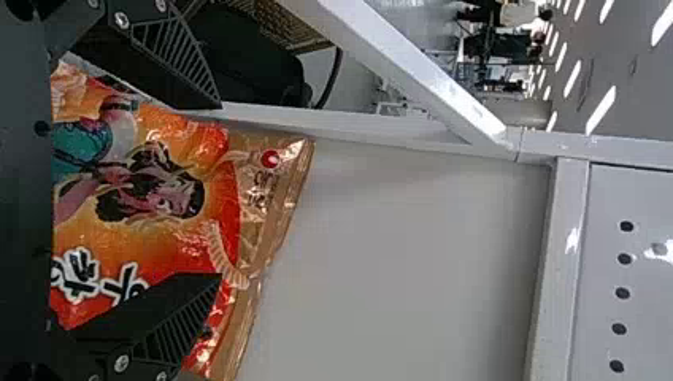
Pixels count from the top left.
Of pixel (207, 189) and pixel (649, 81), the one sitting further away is pixel (649, 81).
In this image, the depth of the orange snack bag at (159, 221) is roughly 21cm.
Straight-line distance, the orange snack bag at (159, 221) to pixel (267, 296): 8cm.
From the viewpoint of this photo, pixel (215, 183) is 22cm away.
